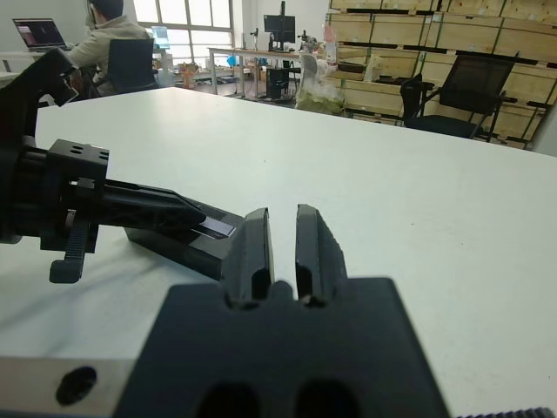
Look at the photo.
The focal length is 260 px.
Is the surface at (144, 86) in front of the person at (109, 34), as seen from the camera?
nope

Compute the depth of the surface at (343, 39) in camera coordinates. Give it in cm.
Roughly 259.4 cm from the viewpoint.

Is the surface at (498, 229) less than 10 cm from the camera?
nope

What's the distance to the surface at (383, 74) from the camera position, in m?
Roughly 2.506 m.

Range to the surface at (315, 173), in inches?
Somewhere near 14.7 in.

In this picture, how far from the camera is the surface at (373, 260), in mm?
226 mm from the camera.

